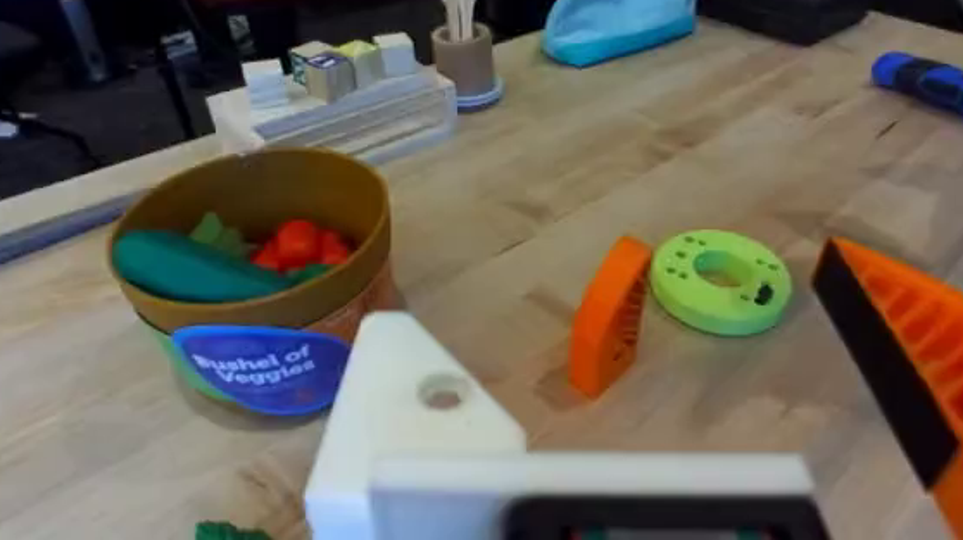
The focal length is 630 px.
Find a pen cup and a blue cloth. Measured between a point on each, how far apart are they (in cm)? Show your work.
Pen cup: at (463, 57), depth ≈ 60.7 cm
Blue cloth: at (623, 11), depth ≈ 73.2 cm
Offset in the image plane ≈ 19.7 cm
Depth offset = 73.2 - 60.7 = 12.5 cm
Distance = sqrt(offset in the image plane^2 + depth offset^2) = sqrt(19.7^2 + 12.5^2) = 23.3 cm
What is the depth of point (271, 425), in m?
0.34
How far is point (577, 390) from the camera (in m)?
0.36
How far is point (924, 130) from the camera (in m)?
0.61
